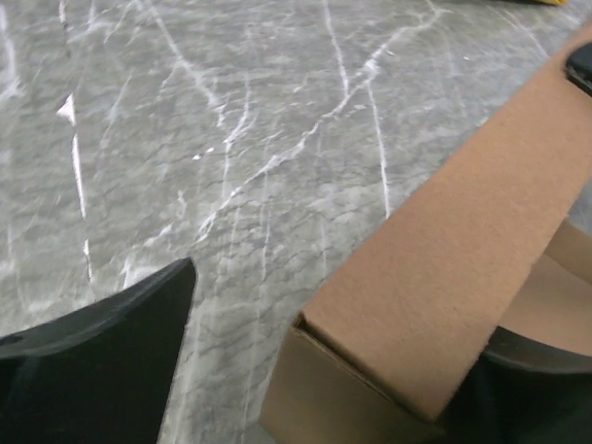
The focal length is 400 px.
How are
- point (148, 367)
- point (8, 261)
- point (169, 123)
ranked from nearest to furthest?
point (148, 367)
point (8, 261)
point (169, 123)

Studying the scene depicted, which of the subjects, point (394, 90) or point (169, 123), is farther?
point (394, 90)

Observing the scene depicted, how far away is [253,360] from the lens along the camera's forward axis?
197 mm

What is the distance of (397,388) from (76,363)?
58 millimetres

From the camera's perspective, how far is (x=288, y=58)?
0.327 metres

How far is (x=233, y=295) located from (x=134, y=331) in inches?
4.51

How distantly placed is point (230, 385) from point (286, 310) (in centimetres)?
4.6

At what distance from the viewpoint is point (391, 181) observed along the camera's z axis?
0.273m

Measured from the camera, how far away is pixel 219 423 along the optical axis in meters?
0.179

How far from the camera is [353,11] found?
14.98 inches

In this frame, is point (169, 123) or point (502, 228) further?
point (169, 123)

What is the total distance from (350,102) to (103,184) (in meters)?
0.185

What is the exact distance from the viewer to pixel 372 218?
254 millimetres

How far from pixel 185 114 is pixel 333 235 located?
0.131 meters

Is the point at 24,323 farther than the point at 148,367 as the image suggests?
Yes

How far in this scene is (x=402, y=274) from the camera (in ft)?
0.271

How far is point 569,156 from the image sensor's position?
4.13 inches

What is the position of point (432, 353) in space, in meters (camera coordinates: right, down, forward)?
(0.025, 0.024, 0.074)

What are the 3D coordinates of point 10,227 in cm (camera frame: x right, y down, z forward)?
(-15.1, 0.3, 21.2)

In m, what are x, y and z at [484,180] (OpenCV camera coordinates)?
(0.046, -0.010, 0.098)

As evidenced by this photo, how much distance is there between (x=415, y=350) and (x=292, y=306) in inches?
5.67

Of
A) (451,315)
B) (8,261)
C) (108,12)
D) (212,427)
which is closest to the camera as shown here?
(451,315)

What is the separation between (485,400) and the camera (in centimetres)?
6.3
